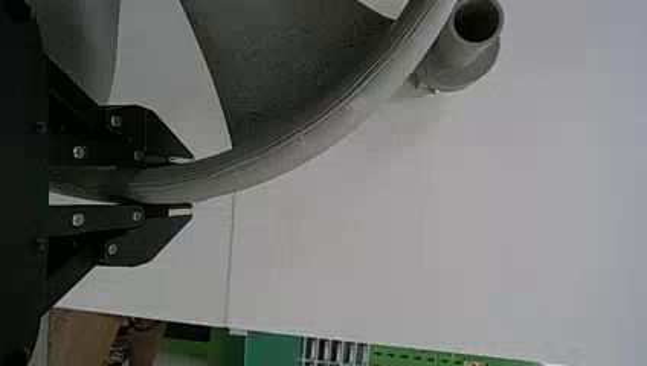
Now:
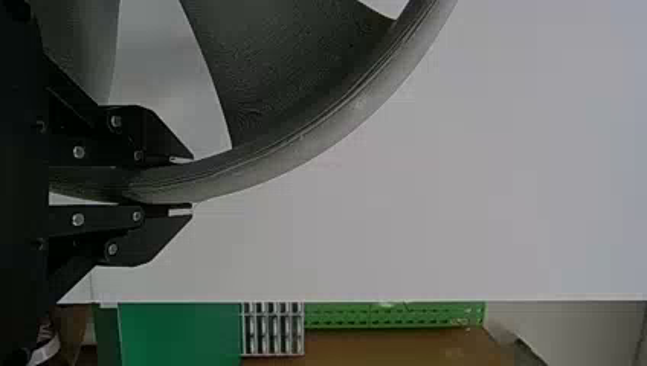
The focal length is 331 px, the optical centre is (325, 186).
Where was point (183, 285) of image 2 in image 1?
[322, 318]
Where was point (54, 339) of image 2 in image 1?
[125, 363]
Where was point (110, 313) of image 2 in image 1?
[238, 341]
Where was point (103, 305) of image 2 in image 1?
[231, 331]
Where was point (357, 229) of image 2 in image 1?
[522, 271]
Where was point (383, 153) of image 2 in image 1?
[557, 188]
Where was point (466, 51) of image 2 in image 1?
out of view
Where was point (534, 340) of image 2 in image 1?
out of view
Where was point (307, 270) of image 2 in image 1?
[461, 314]
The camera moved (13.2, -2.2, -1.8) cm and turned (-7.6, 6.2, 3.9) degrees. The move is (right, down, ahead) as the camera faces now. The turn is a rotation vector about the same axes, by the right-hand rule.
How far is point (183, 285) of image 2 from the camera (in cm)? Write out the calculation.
Match in image 1: (322, 318)
Lens distortion: small
Without the rotation = (322, 318) rotated by (7.6, -6.2, -3.9) degrees = (294, 271)
Parallax in x = 294 - 183 = 111 px
Pixels from centre = 294 - 325 = -31 px
Depth = (focal length * move right - pixels from centre * move ahead) / parallax = (331 * 13.2 - (-31) * (-1.8)) / 111 = (4369.2 - 55.8) / 111 = 4313.4 / 111 = 38.9 cm
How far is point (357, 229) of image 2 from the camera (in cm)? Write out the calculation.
Match in image 1: (522, 271)
Lens distortion: small
Without the rotation = (522, 271) rotated by (7.6, -6.2, -3.9) degrees = (476, 211)
Parallax in x = 476 - 357 = 119 px
Pixels from centre = 476 - 325 = 151 px
Depth = (focal length * move right - pixels from centre * move ahead) / parallax = (331 * 13.2 - 151 * (-1.8)) / 119 = (4369.2 - (-271.8)) / 119 = 4641 / 119 = 39.0 cm
